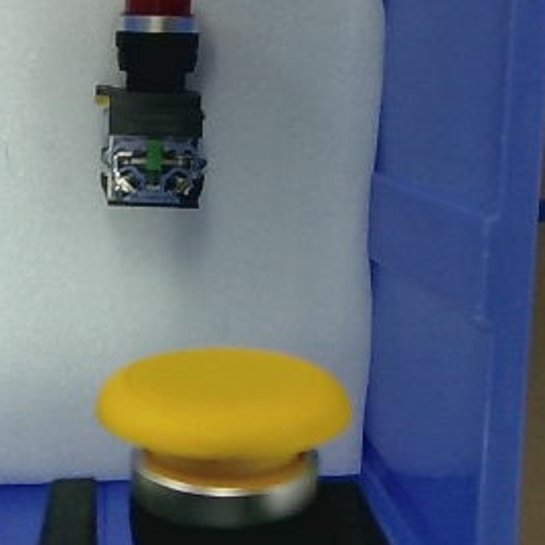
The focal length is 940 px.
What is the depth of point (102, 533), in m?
0.301
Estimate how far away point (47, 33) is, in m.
0.344
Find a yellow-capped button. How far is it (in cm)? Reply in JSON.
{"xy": [236, 406], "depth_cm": 14.9}
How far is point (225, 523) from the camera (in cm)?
13.7
